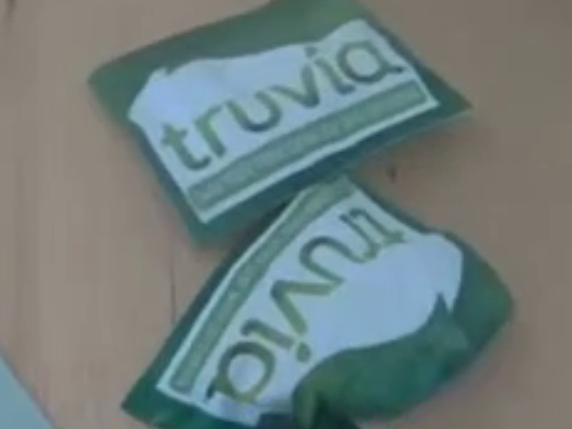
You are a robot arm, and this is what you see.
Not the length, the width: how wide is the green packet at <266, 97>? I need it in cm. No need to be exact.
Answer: 4
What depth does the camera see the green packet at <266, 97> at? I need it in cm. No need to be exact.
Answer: 12
